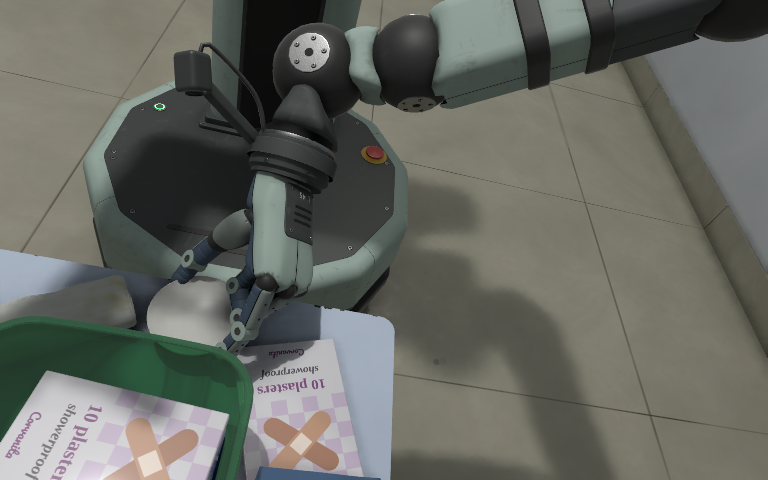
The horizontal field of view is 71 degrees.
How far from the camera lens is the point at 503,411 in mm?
985

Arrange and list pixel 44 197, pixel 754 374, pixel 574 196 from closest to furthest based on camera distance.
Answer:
pixel 44 197 → pixel 754 374 → pixel 574 196

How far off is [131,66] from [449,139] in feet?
2.761

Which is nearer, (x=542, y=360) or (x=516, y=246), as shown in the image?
(x=542, y=360)

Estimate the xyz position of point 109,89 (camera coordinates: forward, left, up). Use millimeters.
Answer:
(1286, 650, 357)

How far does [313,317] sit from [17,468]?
0.215m

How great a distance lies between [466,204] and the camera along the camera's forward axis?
1338 millimetres

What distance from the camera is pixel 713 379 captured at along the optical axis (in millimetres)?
1163

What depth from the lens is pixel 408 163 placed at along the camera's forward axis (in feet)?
4.547

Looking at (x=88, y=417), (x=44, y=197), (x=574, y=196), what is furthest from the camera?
(x=574, y=196)

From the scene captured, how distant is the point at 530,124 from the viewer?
1.660 meters

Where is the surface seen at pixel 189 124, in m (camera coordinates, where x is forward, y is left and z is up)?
(0.909, 0.326, 0.193)

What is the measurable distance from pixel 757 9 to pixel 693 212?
1.409m

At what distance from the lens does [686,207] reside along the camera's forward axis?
1.575 meters

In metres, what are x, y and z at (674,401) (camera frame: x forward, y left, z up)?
(1.098, -0.588, -0.327)

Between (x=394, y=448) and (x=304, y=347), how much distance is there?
21.35 inches

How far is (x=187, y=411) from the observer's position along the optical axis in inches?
13.01

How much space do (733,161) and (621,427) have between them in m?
0.880

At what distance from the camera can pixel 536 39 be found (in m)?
0.350

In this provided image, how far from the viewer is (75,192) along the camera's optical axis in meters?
1.065

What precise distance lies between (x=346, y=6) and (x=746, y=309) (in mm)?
1206

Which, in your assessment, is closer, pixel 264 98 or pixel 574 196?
pixel 264 98

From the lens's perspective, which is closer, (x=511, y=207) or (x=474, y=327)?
(x=474, y=327)
